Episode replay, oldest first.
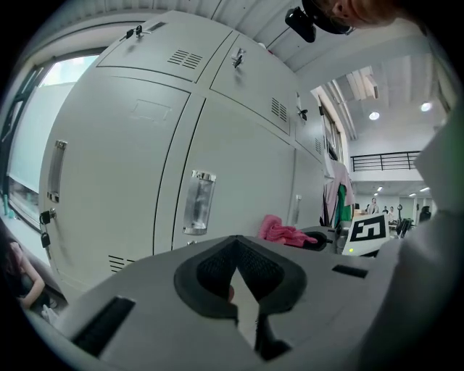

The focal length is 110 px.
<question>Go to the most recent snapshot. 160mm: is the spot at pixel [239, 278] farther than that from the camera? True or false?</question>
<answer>true</answer>
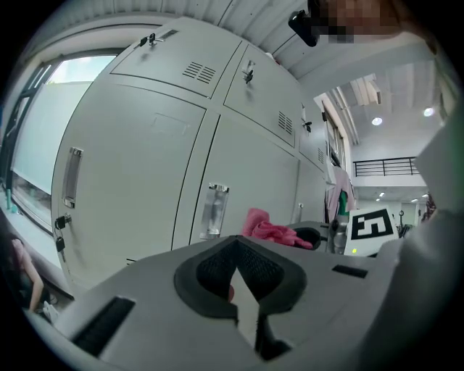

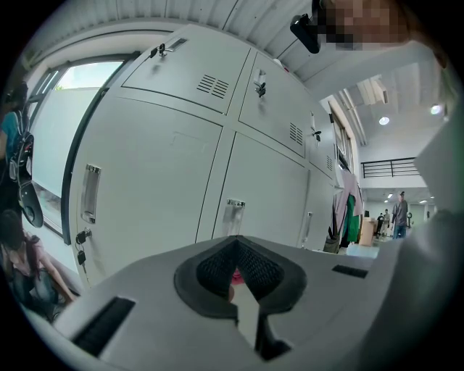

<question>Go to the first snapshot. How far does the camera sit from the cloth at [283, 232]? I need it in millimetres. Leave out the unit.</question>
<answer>178</answer>
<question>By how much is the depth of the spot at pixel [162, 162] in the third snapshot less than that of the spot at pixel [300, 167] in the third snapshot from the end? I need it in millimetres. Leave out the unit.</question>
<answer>158</answer>
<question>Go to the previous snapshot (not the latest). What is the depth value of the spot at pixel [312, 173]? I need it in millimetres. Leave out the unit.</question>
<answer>389</answer>
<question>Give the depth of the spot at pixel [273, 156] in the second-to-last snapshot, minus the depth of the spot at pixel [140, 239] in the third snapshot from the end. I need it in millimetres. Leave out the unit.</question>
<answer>147</answer>
